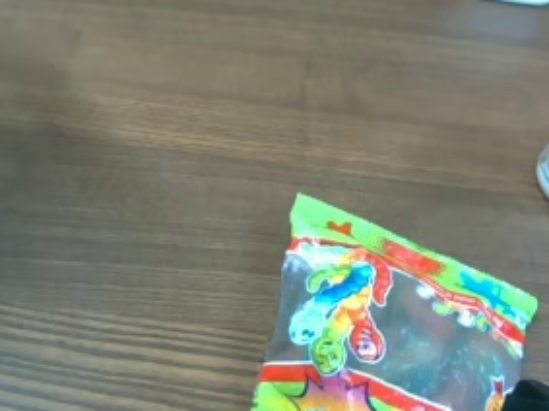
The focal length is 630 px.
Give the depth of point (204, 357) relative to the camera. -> 31.4 cm.
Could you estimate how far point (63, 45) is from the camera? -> 42.2 cm.
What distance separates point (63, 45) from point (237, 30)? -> 13.0 cm.
